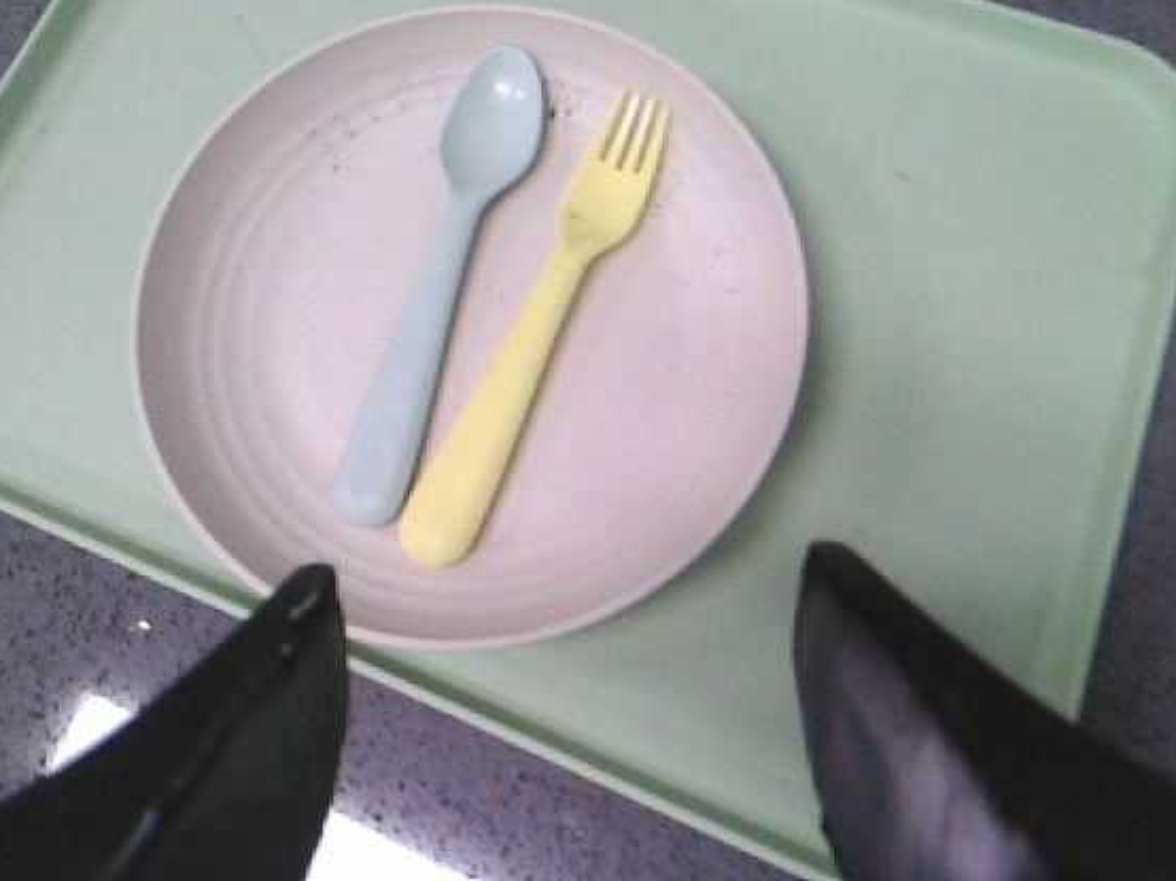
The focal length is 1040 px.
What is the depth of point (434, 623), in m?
0.28
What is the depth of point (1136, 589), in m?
0.29
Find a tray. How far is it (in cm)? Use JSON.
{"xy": [992, 168], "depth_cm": 33.2}
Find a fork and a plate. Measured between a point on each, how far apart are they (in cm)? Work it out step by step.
Fork: pixel (446, 510), depth ≈ 29.9 cm
Plate: pixel (289, 234), depth ≈ 33.7 cm
Difference across the image ≈ 9.9 cm
Depth difference = 33.7 - 29.9 = 3.8 cm
Distance = sqrt(difference across the image^2 + depth difference^2) = sqrt(9.9^2 + 3.8^2) = 10.6 cm
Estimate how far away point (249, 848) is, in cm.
8.2
